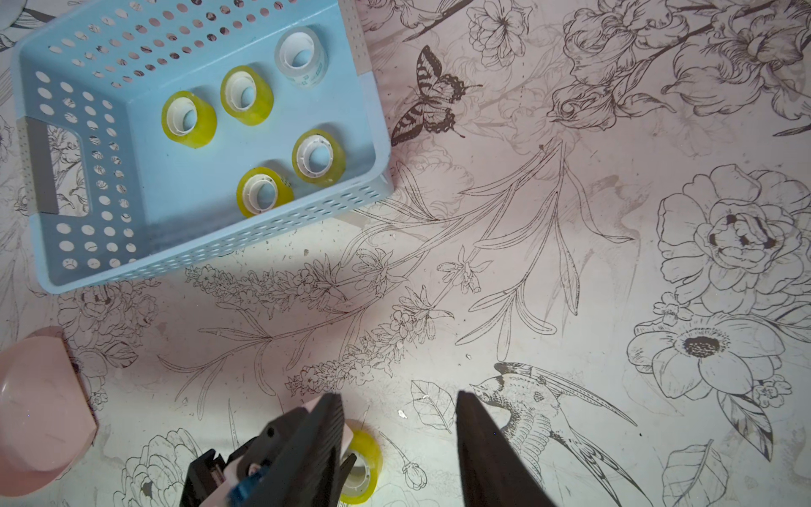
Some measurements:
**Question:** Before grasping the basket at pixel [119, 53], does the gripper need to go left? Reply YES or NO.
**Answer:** YES.

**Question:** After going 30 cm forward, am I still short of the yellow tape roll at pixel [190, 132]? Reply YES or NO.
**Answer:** NO.

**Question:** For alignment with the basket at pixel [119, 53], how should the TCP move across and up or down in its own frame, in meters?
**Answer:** 0.269 m left / 0.123 m up.

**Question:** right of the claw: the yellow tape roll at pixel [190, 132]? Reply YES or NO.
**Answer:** NO.

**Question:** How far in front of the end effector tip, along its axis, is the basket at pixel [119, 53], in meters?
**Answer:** Approx. 0.254 m.

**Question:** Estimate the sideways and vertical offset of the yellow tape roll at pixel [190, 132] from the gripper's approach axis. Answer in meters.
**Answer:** 0.211 m left / 0.058 m up.

